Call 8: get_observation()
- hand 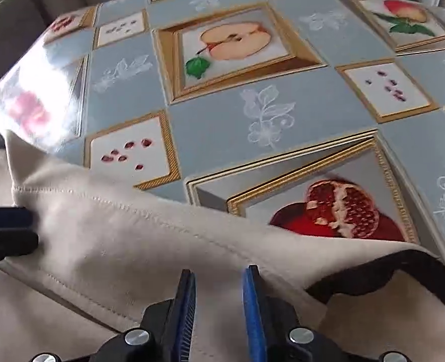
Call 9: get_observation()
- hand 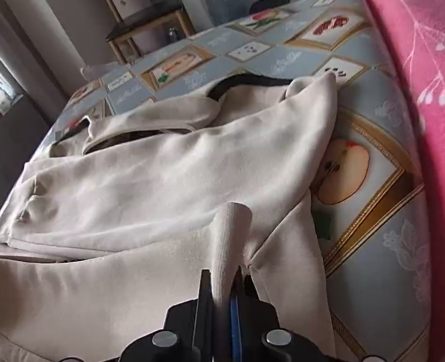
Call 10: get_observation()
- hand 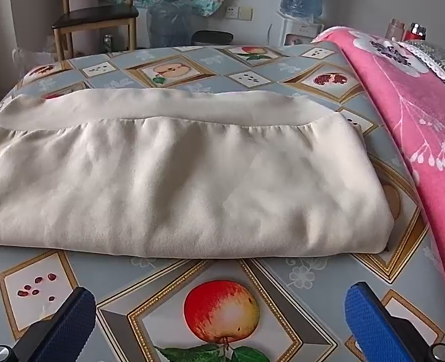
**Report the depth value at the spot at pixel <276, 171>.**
The z-distance from the camera to the spot at pixel <276, 171> is 305 mm.

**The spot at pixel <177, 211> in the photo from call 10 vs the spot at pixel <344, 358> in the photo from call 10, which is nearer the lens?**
Between the spot at pixel <177, 211> in the photo from call 10 and the spot at pixel <344, 358> in the photo from call 10, the one more in the foreground is the spot at pixel <344, 358> in the photo from call 10.

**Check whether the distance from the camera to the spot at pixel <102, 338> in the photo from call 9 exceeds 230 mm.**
No.

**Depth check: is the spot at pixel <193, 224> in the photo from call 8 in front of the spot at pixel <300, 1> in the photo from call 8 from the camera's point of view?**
Yes.

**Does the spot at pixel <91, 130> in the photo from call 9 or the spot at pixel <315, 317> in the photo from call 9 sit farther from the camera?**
Of the spot at pixel <91, 130> in the photo from call 9 and the spot at pixel <315, 317> in the photo from call 9, the camera is farther from the spot at pixel <91, 130> in the photo from call 9.

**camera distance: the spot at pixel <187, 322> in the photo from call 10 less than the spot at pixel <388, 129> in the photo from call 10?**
Yes.

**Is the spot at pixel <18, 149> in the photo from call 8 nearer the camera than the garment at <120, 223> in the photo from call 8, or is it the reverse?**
Comparing the spot at pixel <18, 149> in the photo from call 8 with the garment at <120, 223> in the photo from call 8, the nearer to the camera is the garment at <120, 223> in the photo from call 8.

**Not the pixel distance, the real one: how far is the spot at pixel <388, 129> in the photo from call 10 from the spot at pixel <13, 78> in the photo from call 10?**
Taking depth into account, the spot at pixel <388, 129> in the photo from call 10 and the spot at pixel <13, 78> in the photo from call 10 are 1827 mm apart.

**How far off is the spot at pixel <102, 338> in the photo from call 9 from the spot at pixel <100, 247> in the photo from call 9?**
The distance separating the spot at pixel <100, 247> in the photo from call 9 and the spot at pixel <102, 338> in the photo from call 9 is roughly 98 mm.

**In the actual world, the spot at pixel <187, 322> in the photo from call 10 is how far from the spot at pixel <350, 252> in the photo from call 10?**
The spot at pixel <187, 322> in the photo from call 10 and the spot at pixel <350, 252> in the photo from call 10 sit about 151 mm from each other.

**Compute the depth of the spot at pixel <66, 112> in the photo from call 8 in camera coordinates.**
The distance between the lens and the spot at pixel <66, 112> in the photo from call 8 is 255 mm.

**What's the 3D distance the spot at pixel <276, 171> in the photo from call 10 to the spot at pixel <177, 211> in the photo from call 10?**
The real-world distance between the spot at pixel <276, 171> in the photo from call 10 and the spot at pixel <177, 211> in the photo from call 10 is approximately 111 mm.

